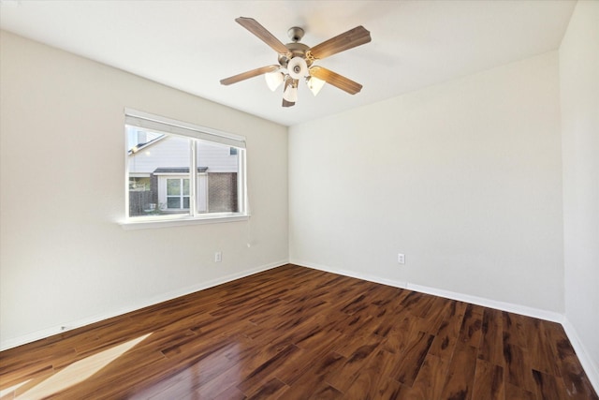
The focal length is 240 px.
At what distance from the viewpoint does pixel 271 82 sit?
2098 mm

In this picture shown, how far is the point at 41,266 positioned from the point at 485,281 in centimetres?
420

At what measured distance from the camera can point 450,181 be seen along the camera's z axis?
276 cm

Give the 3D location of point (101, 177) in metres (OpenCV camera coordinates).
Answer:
(-1.95, -0.22, 2.37)

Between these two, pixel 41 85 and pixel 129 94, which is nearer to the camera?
pixel 41 85

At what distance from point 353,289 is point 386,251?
0.69m

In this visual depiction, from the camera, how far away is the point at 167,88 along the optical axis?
2834 mm

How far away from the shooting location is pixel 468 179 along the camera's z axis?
8.68ft

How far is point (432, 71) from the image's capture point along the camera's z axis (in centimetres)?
253

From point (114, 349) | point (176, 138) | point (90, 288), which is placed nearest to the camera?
point (114, 349)

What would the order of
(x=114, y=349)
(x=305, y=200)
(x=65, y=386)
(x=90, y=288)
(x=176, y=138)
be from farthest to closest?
(x=305, y=200)
(x=176, y=138)
(x=90, y=288)
(x=114, y=349)
(x=65, y=386)

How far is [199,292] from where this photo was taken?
3.04 meters

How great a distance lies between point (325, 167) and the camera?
12.9 ft

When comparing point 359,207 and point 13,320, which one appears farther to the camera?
point 359,207

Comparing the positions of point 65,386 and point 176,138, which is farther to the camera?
point 176,138

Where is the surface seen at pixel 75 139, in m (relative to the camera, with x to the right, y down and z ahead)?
(-2.06, -0.56, 2.22)

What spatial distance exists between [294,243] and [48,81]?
11.7 ft

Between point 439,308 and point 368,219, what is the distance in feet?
4.41

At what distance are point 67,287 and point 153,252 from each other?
2.37 feet

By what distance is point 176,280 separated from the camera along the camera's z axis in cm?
290

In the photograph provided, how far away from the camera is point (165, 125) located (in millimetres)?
2838

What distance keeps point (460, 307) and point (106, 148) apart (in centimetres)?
396

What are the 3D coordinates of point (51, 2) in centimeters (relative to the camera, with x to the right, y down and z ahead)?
(-167, -133, 162)
